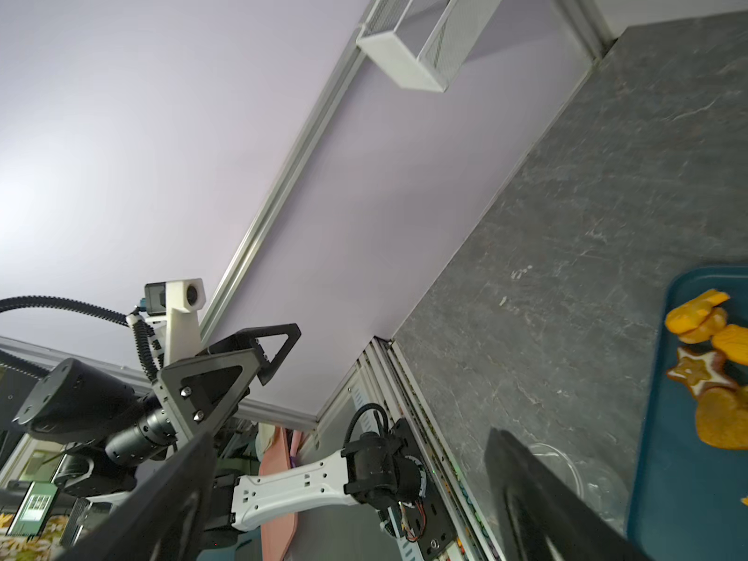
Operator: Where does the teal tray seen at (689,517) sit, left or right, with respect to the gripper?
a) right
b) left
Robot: a
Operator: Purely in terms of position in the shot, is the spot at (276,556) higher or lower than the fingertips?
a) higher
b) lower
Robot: b
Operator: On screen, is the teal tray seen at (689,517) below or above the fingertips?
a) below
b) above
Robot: a
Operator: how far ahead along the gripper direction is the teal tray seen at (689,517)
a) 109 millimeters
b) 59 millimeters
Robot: a
